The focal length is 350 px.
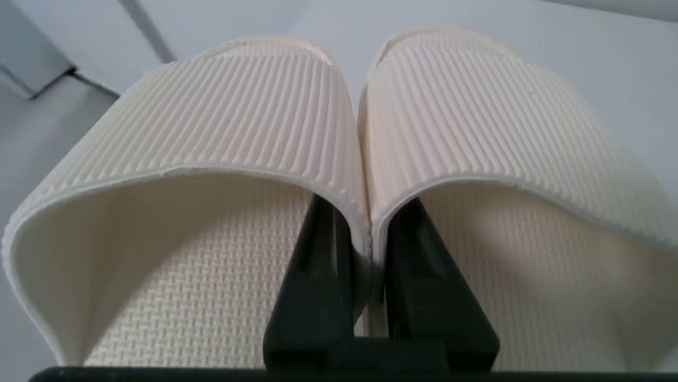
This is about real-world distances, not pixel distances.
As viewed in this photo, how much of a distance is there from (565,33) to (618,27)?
46mm

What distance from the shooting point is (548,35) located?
0.323m

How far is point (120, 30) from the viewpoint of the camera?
1.026 m

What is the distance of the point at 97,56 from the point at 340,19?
1.398 m

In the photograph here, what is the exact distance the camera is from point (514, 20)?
0.340 m

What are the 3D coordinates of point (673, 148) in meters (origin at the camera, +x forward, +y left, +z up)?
(0.247, -0.243, 0.030)

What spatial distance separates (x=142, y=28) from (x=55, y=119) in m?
1.170

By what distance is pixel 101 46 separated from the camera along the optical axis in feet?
4.103

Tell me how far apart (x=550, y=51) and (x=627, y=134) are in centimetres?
10.2

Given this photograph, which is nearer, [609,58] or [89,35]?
[609,58]

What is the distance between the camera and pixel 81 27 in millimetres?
1213

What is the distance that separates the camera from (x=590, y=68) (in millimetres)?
295

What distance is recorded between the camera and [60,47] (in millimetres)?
1560

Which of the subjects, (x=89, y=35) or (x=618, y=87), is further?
(x=89, y=35)

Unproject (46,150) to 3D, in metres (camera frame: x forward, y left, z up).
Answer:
(1.603, 1.349, 0.183)

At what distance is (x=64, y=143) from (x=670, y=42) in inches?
80.16

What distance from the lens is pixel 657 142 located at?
0.823ft

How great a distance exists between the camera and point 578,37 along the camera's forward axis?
0.316 meters

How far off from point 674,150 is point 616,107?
0.161 feet

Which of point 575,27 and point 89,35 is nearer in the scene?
point 575,27

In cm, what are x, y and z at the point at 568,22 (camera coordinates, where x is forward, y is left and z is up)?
(32.8, -22.2, 15.9)
